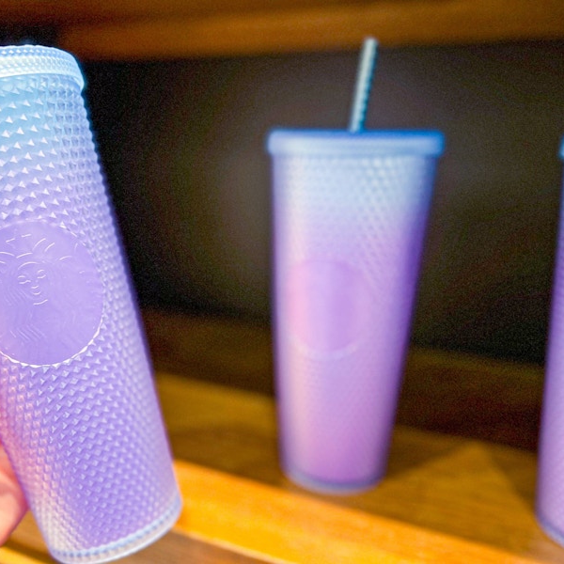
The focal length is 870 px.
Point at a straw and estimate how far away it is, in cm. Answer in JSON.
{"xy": [363, 85], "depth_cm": 50.1}
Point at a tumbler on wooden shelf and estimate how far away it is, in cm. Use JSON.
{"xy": [347, 289], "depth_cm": 48.9}
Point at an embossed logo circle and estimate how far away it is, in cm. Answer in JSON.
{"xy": [35, 292], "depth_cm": 39.2}
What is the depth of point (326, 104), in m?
0.680
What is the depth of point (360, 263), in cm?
48.4
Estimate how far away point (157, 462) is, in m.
0.451
